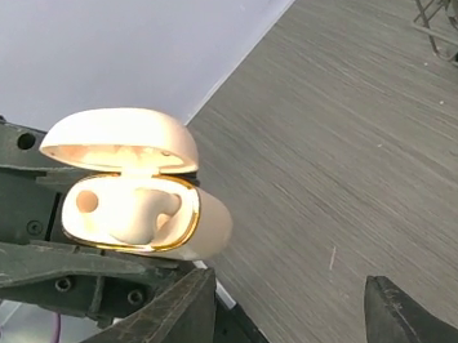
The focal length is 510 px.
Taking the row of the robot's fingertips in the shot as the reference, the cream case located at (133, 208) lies above it.
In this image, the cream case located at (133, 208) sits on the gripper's left.
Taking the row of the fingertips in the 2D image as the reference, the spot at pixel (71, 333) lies below it.
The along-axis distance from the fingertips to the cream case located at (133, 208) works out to 1.4 cm.
